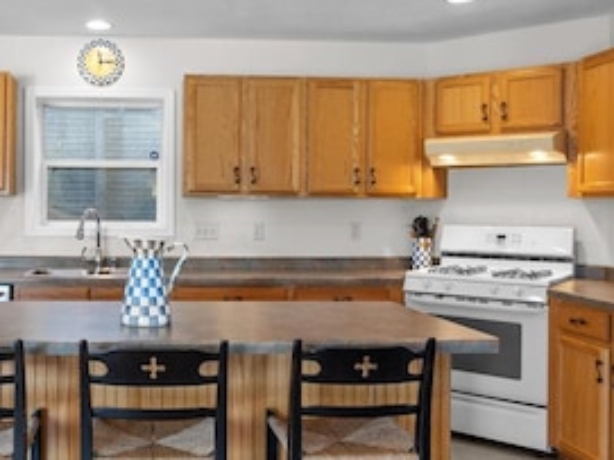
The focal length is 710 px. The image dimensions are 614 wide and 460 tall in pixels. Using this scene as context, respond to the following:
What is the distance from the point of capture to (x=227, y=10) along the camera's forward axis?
13.3 ft

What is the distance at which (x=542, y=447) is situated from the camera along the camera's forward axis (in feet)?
13.1

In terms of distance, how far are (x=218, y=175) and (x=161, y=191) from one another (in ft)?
1.59

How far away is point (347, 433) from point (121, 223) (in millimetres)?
2898

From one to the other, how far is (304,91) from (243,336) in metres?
2.67

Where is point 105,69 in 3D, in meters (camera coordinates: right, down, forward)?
(-1.33, -1.06, 4.49)

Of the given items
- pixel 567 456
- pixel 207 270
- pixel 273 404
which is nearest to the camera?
pixel 273 404

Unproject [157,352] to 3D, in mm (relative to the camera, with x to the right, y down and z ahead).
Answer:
(-399, 326, 1832)

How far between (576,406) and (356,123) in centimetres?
203

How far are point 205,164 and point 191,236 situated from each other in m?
0.56

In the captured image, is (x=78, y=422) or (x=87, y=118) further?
(x=87, y=118)

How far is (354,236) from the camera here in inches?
196

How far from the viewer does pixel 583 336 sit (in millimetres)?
3741

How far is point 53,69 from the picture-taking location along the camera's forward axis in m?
4.45

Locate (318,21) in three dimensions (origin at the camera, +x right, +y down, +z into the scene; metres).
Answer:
(0.04, -1.25, 4.36)

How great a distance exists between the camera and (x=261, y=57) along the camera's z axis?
4781mm

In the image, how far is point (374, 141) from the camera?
4.69 metres

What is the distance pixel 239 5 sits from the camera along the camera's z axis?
13.0ft

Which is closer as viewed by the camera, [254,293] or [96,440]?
[96,440]

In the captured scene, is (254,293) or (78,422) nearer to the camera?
(78,422)

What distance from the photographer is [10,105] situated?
4.09 meters

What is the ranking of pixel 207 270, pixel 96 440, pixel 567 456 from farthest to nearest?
pixel 207 270 → pixel 567 456 → pixel 96 440

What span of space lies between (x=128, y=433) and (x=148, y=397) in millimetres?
233
